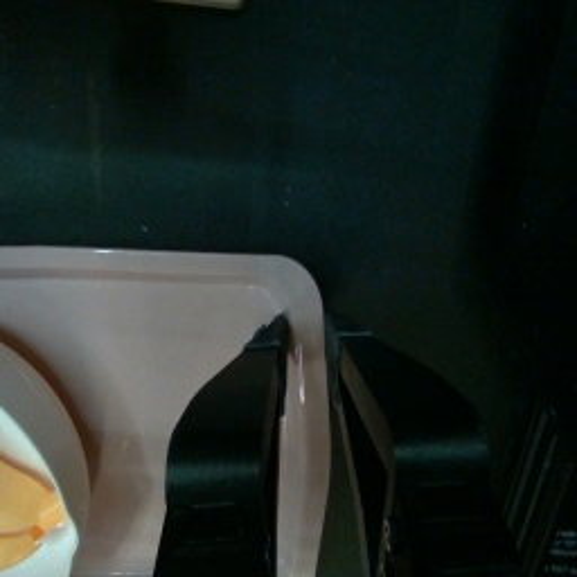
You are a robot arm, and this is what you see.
- what is distance of the surface at (226,280) to the camera
Report lengths in cm.
- 14.6 cm
- what is distance of the surface at (544,50) to the camera
Report lengths in cm.
- 12.6 cm
- what is distance of the surface at (147,183) to the camera
Report lengths in cm.
- 13.6 cm
- what is distance of the surface at (485,233) to the camera
Report lengths in cm.
- 14.2 cm
- what is distance of the surface at (307,149) to the camera
Report lengths in cm.
- 13.4 cm
- what is distance of the surface at (300,120) to the camera
Report lengths in cm.
- 13.1 cm
- Please give distance of the surface at (300,120) from the surface at (147,183). Report lengths in cm.
- 6.2 cm
- Determine whether the surface at (226,501) is positioned at a distance of less than 20 cm from the camera. Write 1 for yes and 0 for no.
- 1
